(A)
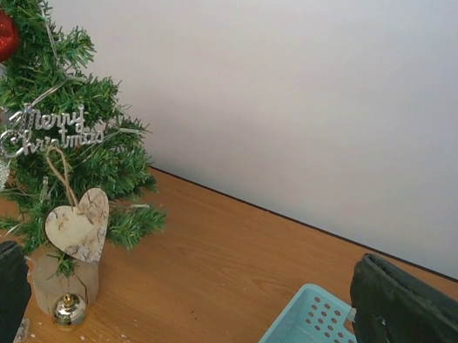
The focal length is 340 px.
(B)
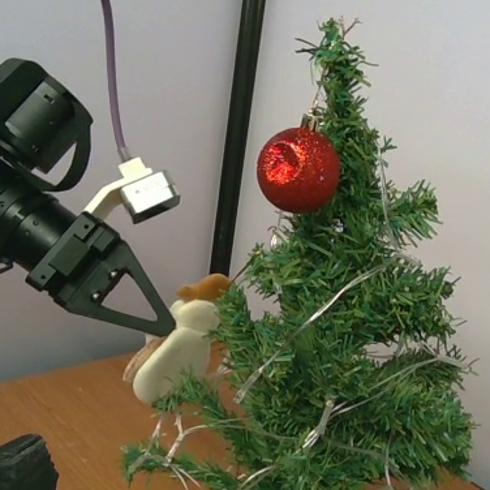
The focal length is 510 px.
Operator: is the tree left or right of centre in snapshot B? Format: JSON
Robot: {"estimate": "right"}
